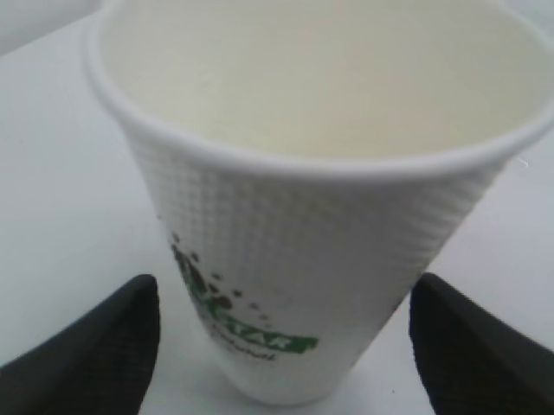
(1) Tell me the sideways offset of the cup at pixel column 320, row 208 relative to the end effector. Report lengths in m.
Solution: right: 0.005 m
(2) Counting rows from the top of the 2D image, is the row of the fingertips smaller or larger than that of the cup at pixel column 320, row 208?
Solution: larger
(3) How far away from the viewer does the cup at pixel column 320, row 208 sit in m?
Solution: 0.068 m
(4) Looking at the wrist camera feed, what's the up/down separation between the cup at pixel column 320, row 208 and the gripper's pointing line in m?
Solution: up: 0.046 m
